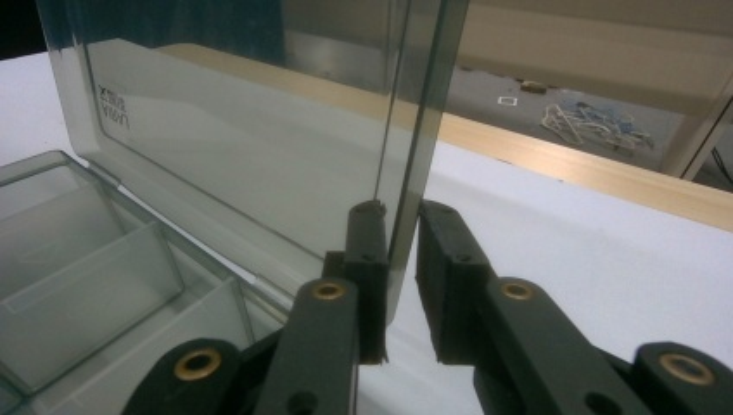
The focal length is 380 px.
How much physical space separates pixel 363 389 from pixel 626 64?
148.0cm

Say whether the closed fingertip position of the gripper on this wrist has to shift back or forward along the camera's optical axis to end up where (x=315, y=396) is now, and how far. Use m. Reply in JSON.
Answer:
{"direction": "back", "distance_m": 0.065}

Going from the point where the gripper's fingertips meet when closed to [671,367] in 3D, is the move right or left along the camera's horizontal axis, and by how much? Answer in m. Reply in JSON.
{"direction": "right", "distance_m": 0.037}

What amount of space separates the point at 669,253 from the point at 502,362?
19.1 cm

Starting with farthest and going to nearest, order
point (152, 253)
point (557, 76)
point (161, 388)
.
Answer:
1. point (557, 76)
2. point (152, 253)
3. point (161, 388)

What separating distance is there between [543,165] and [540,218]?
0.353 ft

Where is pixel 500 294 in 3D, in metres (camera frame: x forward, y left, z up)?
(0.069, -0.025, -0.016)

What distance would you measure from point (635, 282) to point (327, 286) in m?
0.178

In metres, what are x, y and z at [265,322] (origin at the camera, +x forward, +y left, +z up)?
(0.109, 0.029, -0.033)

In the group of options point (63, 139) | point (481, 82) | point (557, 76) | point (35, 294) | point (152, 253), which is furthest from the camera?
point (481, 82)

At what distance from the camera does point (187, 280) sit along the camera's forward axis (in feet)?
0.532

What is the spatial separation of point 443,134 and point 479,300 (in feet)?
0.969

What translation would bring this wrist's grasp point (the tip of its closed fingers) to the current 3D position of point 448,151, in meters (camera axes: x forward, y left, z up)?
(0.168, -0.054, 0.051)

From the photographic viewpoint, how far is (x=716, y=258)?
192 millimetres

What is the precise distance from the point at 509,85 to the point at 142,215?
7.893 ft

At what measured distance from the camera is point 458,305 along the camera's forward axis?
2.97 inches

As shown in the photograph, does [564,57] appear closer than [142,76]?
No

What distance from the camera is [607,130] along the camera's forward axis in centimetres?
180.3

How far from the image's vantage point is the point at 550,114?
1.940 m

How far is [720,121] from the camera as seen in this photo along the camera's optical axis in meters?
1.142

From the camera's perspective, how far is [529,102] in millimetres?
2060

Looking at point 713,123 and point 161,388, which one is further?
point 713,123

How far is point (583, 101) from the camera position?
2.082 meters

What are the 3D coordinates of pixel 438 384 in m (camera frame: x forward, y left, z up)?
(0.141, -0.028, -0.066)

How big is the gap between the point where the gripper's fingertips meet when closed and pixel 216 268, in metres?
0.060

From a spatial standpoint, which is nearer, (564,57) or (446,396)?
(446,396)

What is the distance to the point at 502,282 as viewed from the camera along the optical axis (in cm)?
7.2
